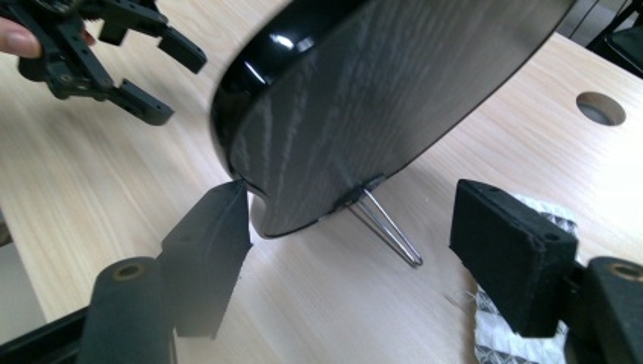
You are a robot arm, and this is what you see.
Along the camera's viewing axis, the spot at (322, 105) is 13 centimetres out.
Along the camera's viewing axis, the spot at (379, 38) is 11 centimetres out.
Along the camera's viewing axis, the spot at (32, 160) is 29 centimetres out.
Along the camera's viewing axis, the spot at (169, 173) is 29 centimetres out.
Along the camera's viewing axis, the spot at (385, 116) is 17 centimetres out.
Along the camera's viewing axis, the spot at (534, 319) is 7 centimetres out.
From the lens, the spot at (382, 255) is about 26 centimetres away.
